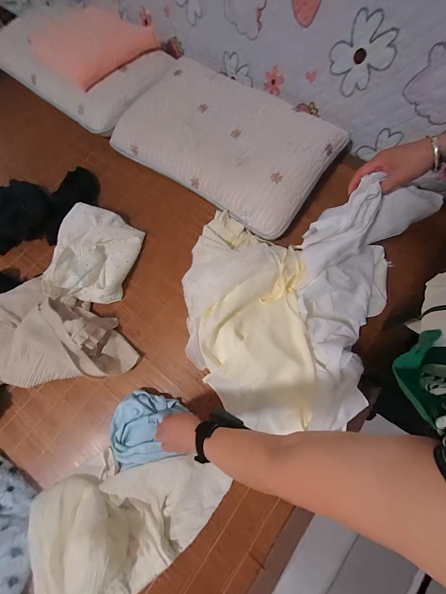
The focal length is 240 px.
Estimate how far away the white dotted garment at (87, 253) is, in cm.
66.7
